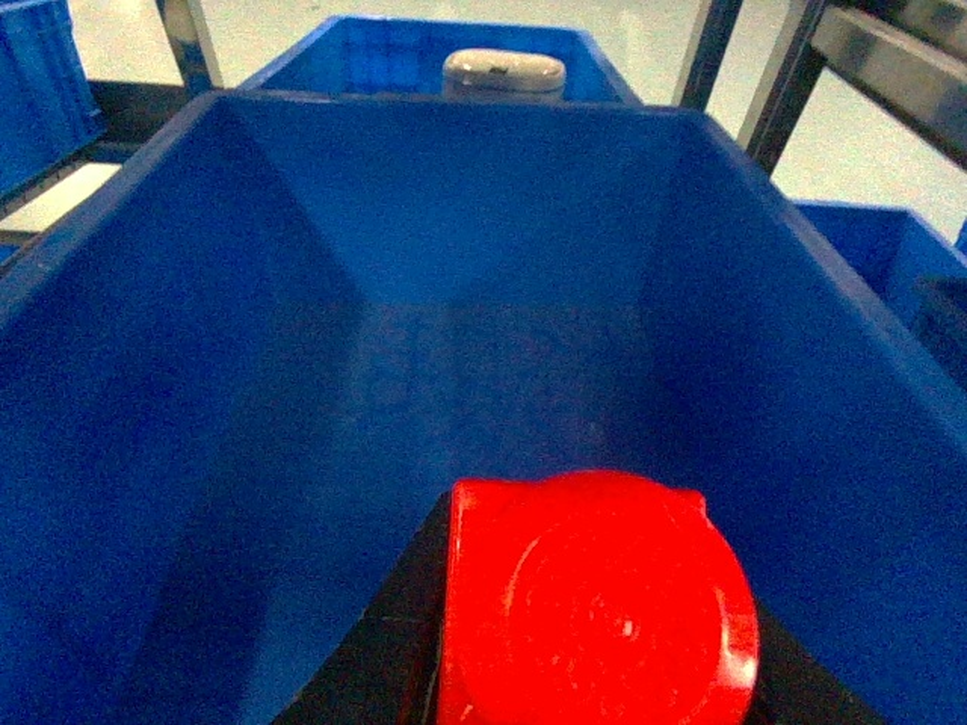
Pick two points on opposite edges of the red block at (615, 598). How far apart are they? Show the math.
Real span ≈ 3.4 cm
Opposite edges: (446, 598), (751, 598)
Span in pixels = 751 − 446 = 305 px
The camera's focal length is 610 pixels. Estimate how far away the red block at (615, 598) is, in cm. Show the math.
Depth = focal length × real span / span in pixels = 610 × 3.4 / 305 = 6.8 cm
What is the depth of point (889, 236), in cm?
112.2
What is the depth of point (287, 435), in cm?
40.8
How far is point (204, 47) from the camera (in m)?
0.78
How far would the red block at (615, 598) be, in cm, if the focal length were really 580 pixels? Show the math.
Depth = focal length × real span / span in pixels = 580 × 3.4 / 305 = 6.5 cm
